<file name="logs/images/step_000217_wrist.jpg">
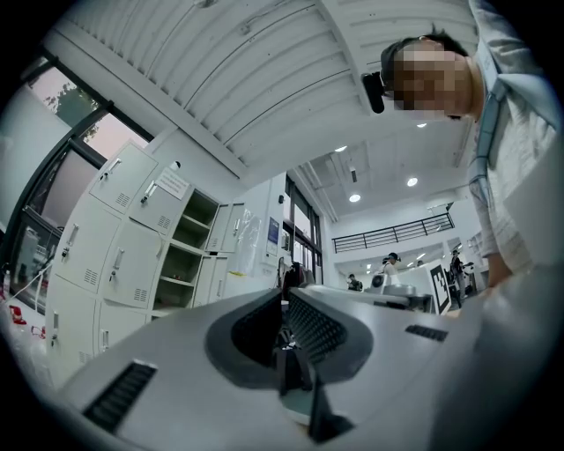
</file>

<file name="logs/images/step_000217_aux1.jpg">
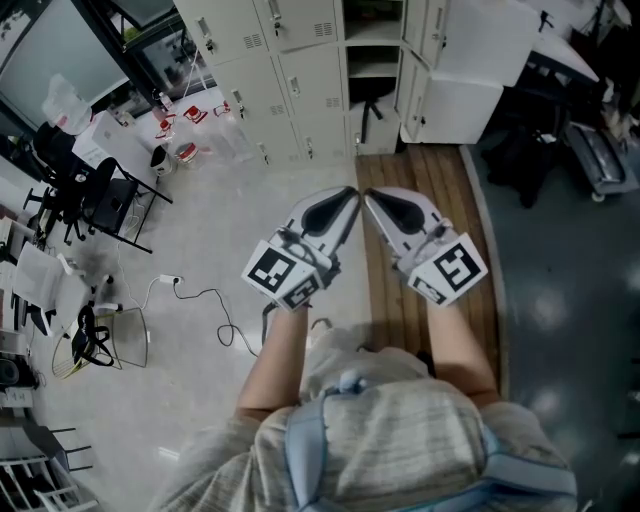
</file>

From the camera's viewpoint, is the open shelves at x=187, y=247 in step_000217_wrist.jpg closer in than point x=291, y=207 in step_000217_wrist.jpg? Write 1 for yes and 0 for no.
1

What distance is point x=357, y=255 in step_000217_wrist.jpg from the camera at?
5.44 m

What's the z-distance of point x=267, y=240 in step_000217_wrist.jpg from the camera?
2.30 m

